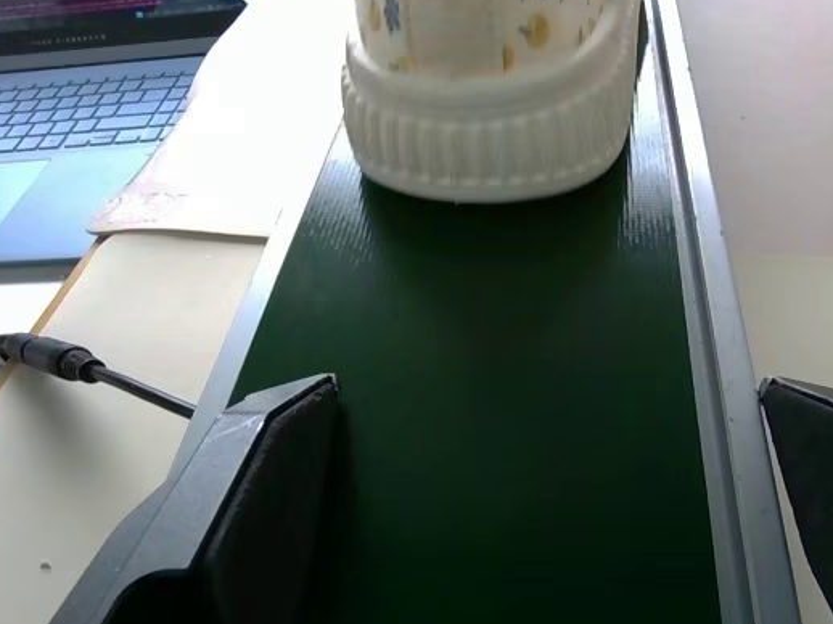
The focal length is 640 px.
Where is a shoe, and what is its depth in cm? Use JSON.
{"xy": [489, 87], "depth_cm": 11.1}
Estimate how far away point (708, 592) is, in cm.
8.3
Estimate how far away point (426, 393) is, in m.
0.10
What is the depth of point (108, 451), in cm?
15.3
